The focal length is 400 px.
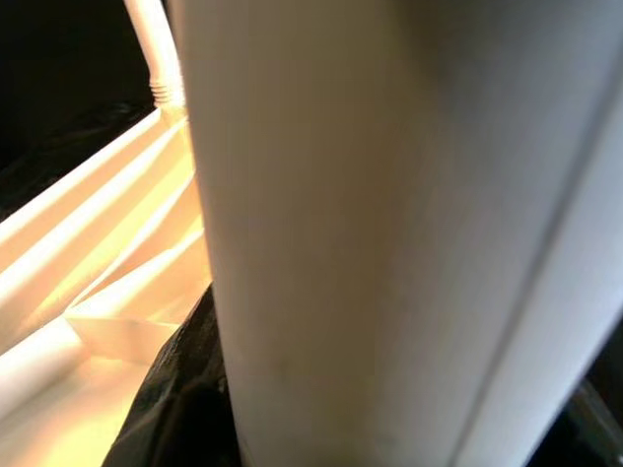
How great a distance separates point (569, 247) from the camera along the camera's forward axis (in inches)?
1.85

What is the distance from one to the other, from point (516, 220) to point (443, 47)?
21mm

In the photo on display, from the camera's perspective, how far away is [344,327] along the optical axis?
52 mm

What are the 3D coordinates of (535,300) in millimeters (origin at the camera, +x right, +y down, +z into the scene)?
(28, 8, 49)

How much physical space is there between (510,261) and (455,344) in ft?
0.042

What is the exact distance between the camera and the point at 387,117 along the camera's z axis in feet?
0.136

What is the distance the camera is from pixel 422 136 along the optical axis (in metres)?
0.041

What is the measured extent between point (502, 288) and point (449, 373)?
0.014 meters

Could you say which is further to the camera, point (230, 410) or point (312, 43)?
point (230, 410)

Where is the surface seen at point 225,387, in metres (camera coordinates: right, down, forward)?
(-0.014, 0.024, 0.062)

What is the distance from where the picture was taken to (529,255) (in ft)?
0.153

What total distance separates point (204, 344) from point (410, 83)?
5.0 cm

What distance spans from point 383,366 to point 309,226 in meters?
0.022

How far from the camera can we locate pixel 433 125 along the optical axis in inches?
1.62

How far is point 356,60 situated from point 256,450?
0.058 meters

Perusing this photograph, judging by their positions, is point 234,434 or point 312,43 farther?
point 234,434

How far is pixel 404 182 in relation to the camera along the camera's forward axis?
4.3 cm

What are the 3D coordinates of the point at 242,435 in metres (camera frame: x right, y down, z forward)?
(-0.011, 0.032, 0.064)

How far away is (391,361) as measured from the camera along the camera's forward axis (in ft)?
0.173

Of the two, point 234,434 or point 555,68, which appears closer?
point 555,68

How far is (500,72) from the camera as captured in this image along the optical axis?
0.039m
